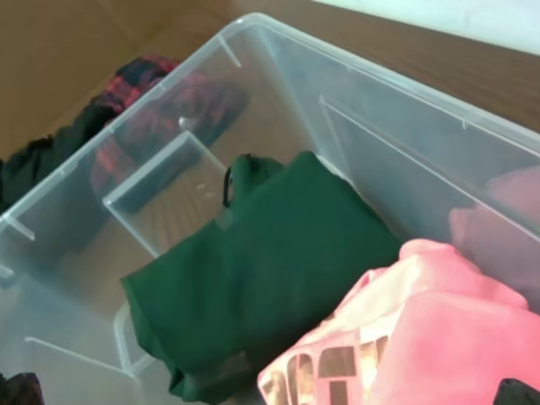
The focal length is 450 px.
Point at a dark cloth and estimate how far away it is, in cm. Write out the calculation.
Pixel: (251, 280)
Edges: (152, 354), (346, 182)
Size in the image = √((346 − 152)² + (354 − 182)²) = 259 px
Physical size ≈ 16.3 cm
Distance from the camera = focal length × physical size / size in the image = 450 × 16.3 / 259 = 28.3 cm
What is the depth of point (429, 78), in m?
0.40
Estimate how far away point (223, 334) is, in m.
0.27
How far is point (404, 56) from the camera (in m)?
0.43
